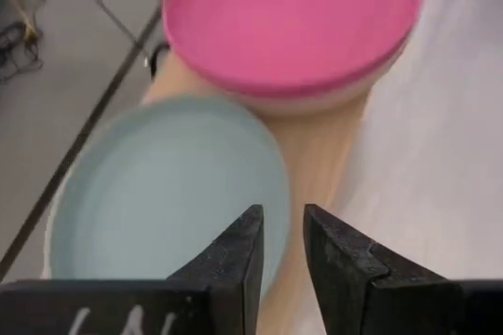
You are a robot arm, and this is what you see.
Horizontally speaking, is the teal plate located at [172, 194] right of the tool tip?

No

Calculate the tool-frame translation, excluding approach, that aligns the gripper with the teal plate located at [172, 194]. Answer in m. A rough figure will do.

Left: 0.08 m, down: 0.04 m

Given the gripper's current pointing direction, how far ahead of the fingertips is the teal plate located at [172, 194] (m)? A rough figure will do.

0.12 m

